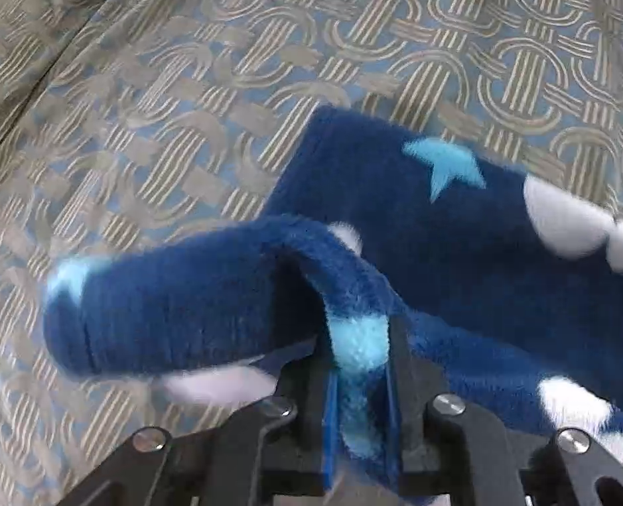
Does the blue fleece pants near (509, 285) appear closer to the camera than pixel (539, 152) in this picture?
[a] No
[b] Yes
b

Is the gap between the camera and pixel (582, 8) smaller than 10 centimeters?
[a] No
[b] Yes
a

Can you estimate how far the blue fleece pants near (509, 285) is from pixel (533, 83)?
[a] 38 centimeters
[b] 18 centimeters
b

